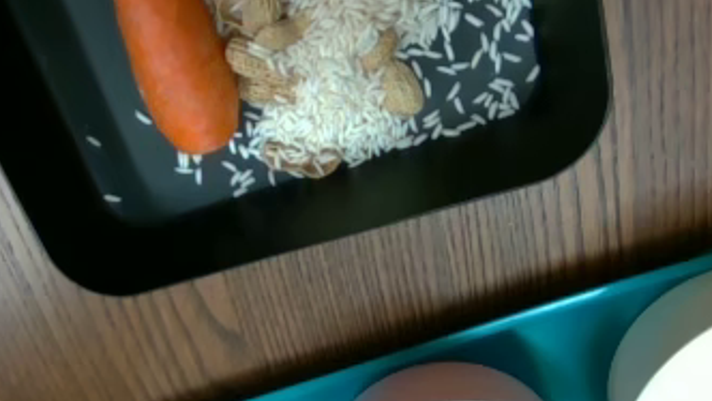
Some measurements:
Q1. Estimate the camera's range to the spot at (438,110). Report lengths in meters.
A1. Looking through the camera, the spot at (438,110) is about 0.254m away.

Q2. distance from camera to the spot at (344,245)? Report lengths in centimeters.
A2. The camera is separated from the spot at (344,245) by 27.6cm.

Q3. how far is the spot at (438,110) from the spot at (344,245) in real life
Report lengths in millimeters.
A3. The actual distance between the spot at (344,245) and the spot at (438,110) is close to 63mm.

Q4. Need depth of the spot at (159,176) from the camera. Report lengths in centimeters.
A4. Relative to the camera, the spot at (159,176) sits at a depth of 25.9cm.

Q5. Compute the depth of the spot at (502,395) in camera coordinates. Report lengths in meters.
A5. The camera sees the spot at (502,395) at a depth of 0.262m.

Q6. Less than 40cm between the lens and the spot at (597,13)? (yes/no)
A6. yes

